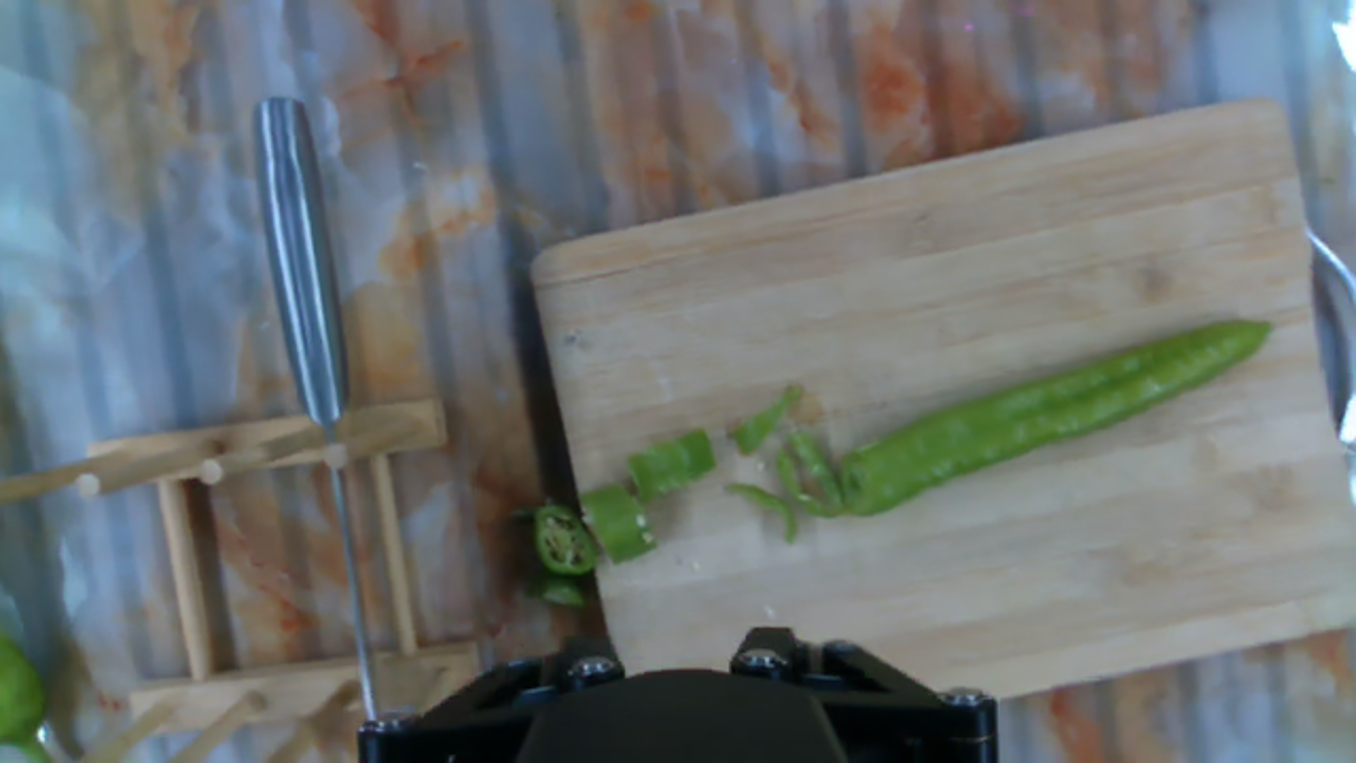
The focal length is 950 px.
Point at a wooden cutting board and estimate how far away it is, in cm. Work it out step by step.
Location: (956, 253)
Edge pixels: (903, 170), (1011, 696)
Size in the image = √((1011 - 903)² + (696 - 170)²) = 537 px
Actual size ≈ 24.0 cm
Depth = focal length · actual size / size in the image = 950 · 24.0 / 537 = 42.5 cm
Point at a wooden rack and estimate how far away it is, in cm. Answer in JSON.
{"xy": [191, 573], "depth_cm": 44.4}
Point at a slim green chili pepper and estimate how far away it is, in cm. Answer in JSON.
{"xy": [1018, 416], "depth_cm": 40.3}
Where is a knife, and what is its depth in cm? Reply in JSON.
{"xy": [297, 234], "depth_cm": 34.3}
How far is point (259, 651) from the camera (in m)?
0.451
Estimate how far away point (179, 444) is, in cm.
43.2
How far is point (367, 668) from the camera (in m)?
0.386
